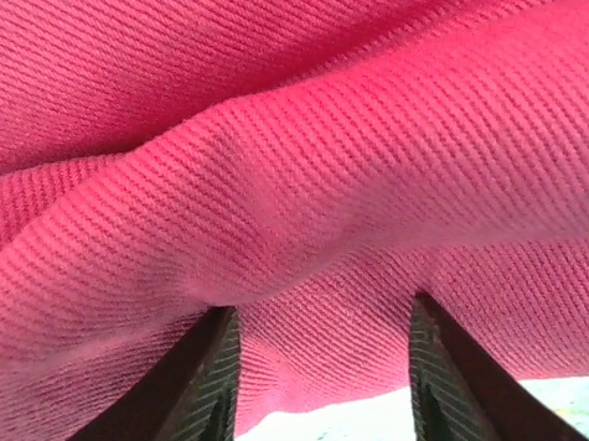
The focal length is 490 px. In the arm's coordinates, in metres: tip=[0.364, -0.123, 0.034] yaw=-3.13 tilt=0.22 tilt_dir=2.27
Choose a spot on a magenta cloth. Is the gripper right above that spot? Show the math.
Magenta cloth: at (301, 89)
Where the gripper would land: (323, 320)
Offset right in the image ~ -0.001 m
Offset up in the image ~ 0.044 m
Image right, in the arm's axes = (cos(yaw), sin(yaw)) = (cos(-3.13), sin(-3.13)) = (-1.000, -0.012)
Image up, in the arm's axes = (-sin(yaw), cos(yaw)) = (0.012, -1.000)
Move = offset right * image right + offset up * image up = -0.001 * (-1.000, -0.012) + 0.044 * (0.012, -1.000) = (0.002, -0.044) m
Target = tip + move = (0.364, -0.123) + (0.002, -0.044) = (0.366, -0.167) m
Distance to move = sqrt(0.002**2 + (-0.044)**2) = 0.044 m
Lined up (within 0.02 m)? 0.044 >= 0.02, so no
